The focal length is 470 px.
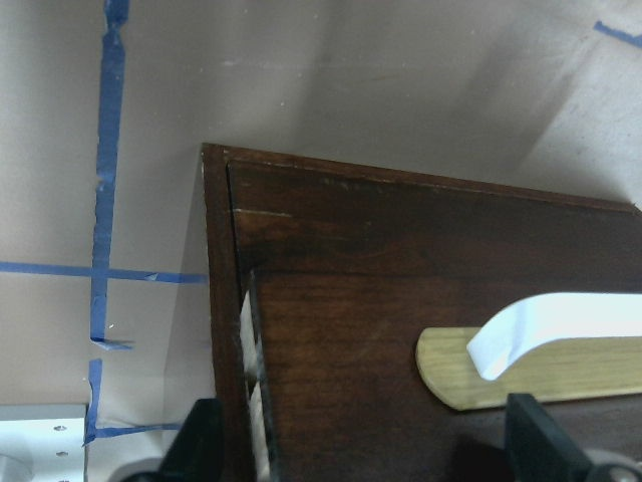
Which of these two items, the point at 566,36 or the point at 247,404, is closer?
the point at 247,404

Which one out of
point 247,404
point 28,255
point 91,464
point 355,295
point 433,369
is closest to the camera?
point 247,404

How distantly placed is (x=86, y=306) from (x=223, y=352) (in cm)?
21.3

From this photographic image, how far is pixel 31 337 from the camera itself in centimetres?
34.2

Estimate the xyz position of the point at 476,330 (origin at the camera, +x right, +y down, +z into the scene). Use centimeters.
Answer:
(6.4, 3.7, 19.5)

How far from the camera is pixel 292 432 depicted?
0.468 feet

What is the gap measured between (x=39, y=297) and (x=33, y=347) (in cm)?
6.1

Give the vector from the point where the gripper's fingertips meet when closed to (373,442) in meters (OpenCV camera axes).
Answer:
(0.003, 0.006, -0.013)

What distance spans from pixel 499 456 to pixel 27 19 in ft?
0.83

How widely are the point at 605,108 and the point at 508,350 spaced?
0.712 ft

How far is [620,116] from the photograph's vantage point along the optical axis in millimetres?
309

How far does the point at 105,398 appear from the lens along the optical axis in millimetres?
421

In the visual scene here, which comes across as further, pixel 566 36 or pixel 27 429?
pixel 27 429

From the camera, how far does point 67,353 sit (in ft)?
1.19

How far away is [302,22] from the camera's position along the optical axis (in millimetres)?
222

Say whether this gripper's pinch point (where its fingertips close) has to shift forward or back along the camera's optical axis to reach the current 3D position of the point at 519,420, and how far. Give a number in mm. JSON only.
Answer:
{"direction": "back", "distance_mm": 25}

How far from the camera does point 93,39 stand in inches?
8.19

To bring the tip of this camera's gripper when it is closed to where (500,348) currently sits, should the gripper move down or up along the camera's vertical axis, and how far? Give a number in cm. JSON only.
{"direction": "up", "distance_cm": 1.9}

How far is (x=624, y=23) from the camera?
0.26 metres

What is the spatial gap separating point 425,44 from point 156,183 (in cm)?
16.7

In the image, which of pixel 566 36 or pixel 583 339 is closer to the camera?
pixel 583 339

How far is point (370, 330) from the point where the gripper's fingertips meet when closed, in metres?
0.03

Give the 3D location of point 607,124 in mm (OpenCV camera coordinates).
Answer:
(190, -80, 311)

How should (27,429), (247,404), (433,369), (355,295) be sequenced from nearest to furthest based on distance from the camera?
(247,404)
(433,369)
(355,295)
(27,429)

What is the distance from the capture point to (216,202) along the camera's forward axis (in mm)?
224

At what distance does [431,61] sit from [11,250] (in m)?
0.27

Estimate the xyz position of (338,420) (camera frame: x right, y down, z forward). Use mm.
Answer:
(5, 57, 150)
